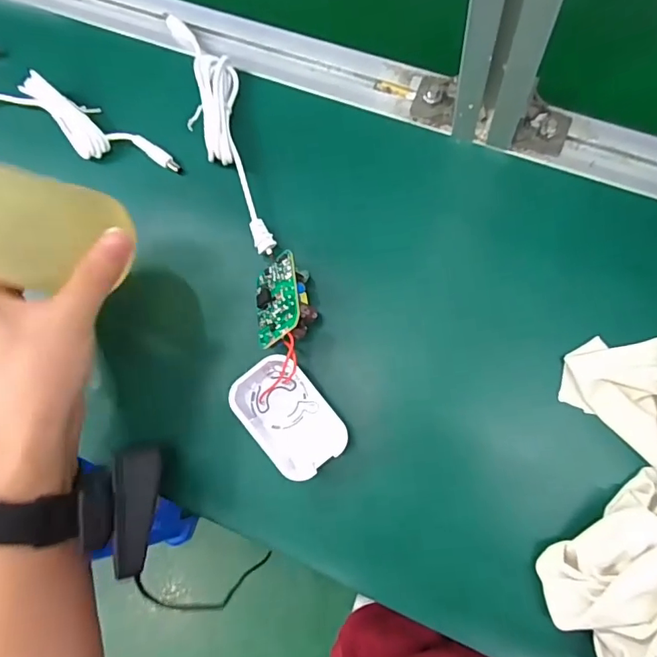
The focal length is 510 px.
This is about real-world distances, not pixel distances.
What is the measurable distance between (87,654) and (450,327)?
0.300 m

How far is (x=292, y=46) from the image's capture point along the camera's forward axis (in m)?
0.384

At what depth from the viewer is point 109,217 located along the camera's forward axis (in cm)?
29.9

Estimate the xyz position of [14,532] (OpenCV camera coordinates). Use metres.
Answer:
(-0.161, 0.105, 0.264)

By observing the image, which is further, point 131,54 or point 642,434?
point 131,54

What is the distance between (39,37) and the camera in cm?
41.4

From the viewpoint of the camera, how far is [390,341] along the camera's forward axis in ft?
1.181

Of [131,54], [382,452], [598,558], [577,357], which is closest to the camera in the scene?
[598,558]

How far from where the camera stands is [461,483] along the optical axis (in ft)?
1.126

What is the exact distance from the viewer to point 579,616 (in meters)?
0.268

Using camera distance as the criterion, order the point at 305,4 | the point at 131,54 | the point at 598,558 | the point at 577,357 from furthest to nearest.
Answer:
1. the point at 305,4
2. the point at 131,54
3. the point at 577,357
4. the point at 598,558

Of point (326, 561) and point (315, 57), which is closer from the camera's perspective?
point (326, 561)

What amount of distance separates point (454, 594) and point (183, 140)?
0.362m

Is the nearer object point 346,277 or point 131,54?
point 346,277

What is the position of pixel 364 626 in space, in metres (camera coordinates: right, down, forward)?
(0.033, 0.265, 0.443)

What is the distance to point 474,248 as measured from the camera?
1.169 ft

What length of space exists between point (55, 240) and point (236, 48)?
20.6 cm

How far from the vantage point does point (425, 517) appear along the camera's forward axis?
340 millimetres

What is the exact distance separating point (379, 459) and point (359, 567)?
69 mm

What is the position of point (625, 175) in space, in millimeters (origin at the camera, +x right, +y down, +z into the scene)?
(192, -99, 323)

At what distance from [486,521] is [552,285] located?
0.166 metres

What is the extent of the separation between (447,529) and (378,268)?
0.612 ft

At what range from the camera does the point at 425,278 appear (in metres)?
0.361
